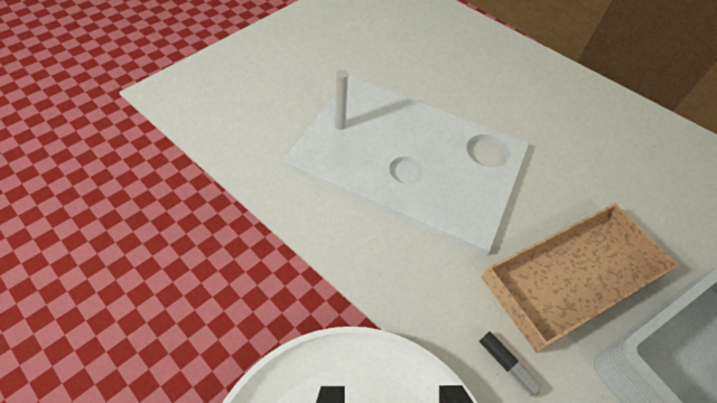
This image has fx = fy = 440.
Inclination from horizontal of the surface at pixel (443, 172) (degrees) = 0
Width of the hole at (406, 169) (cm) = 2.9
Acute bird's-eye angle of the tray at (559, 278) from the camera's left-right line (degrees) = 28
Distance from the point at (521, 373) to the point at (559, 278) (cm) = 8.4
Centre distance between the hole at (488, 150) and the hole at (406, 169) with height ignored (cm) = 7.7
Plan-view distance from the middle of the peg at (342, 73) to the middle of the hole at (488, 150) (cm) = 13.1
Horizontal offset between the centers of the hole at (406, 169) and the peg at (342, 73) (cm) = 7.3
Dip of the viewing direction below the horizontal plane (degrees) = 55
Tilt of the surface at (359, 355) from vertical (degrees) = 60
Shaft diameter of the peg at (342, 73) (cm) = 1.0
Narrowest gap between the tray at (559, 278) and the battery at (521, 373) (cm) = 1.6
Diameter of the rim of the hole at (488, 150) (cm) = 3.8
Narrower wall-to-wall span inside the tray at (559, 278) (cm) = 5.7
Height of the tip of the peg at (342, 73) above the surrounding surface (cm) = 5.8
